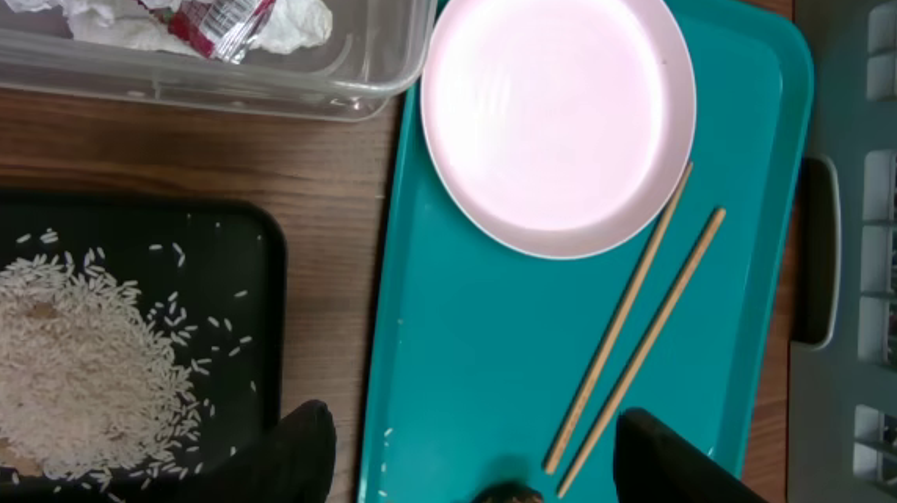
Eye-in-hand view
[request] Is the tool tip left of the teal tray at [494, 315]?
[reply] yes
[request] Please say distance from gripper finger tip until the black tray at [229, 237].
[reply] 8.8 in
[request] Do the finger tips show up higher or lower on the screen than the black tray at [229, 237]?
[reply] lower
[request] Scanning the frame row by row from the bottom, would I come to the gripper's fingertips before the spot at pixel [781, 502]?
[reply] no
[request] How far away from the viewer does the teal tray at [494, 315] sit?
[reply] 13.0 in
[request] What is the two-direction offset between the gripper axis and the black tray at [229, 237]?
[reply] 5.2 in to the left, then 1.7 in down
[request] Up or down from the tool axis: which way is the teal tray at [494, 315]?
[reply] down
